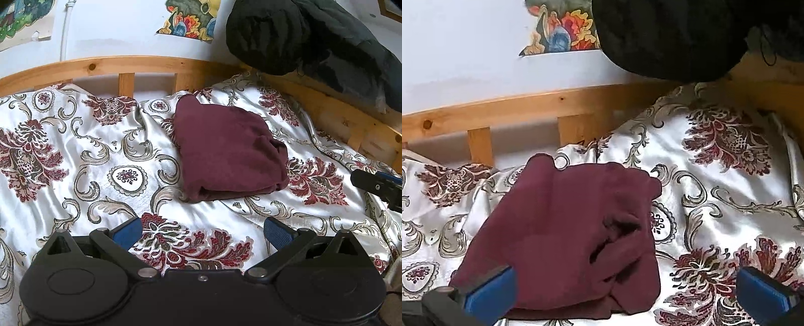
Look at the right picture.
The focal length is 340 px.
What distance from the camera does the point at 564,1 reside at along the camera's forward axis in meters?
0.731

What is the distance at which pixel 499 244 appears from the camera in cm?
39.9

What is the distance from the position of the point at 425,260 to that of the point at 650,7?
48.8 cm

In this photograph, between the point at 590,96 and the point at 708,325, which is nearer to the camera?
the point at 708,325

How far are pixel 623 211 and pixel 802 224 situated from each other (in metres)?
0.218

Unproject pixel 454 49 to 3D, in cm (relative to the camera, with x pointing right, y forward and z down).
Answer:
(-34.0, 69.9, -26.1)

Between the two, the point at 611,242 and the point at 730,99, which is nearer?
the point at 611,242

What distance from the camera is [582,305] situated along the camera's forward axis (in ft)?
1.036

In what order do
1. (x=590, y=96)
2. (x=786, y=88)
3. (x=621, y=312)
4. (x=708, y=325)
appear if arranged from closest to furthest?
(x=708, y=325), (x=621, y=312), (x=786, y=88), (x=590, y=96)

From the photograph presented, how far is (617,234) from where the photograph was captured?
13.50 inches

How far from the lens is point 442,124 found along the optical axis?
658mm

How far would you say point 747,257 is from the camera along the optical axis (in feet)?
1.086

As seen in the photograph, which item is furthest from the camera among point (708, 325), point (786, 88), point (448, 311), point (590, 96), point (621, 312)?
point (590, 96)

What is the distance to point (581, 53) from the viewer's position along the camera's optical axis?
0.771 metres

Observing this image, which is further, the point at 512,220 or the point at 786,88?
the point at 786,88

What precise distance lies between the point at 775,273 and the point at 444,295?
1.031 ft

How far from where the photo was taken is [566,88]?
2.349 feet

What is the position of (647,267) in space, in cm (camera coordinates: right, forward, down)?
(4.5, 33.4, 10.6)

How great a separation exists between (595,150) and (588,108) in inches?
4.93

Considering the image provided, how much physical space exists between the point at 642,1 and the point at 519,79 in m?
0.378

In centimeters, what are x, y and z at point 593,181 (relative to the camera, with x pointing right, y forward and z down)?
(-1.4, 48.3, 2.6)

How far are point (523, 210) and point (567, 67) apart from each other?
1.400 ft

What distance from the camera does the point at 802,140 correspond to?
526 millimetres
